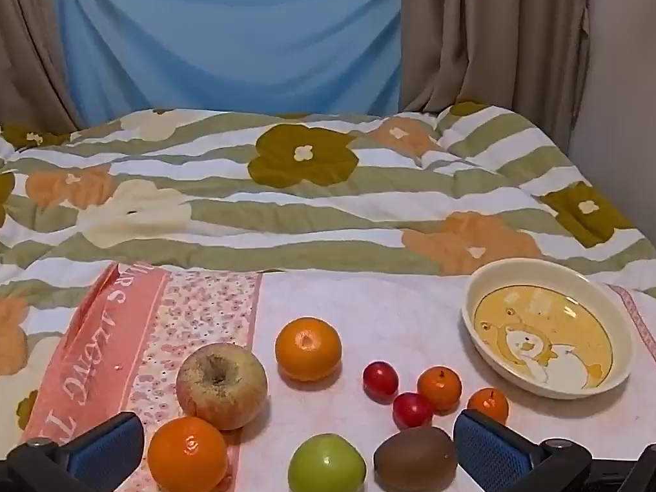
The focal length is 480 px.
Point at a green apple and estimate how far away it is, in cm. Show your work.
Position in the image: (327, 471)
Endpoints: (287, 472), (366, 472)
Size in pixels = 366 - 287 = 79 px
Real size ≈ 5.6 cm
Depth = focal length · real size / size in pixels = 480 · 5.6 / 79 = 34.0 cm
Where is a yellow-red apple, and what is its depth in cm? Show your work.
Position in the image: (221, 385)
Endpoints: (175, 387), (267, 387)
Size in pixels = 267 - 175 = 92 px
Real size ≈ 7.2 cm
Depth = focal length · real size / size in pixels = 480 · 7.2 / 92 = 37.6 cm
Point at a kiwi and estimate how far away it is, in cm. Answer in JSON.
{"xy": [415, 459], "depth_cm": 33.6}
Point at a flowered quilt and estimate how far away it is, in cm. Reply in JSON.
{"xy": [243, 193], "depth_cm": 103.1}
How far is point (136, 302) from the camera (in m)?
0.51
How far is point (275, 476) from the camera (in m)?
0.36
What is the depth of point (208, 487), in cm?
33.7
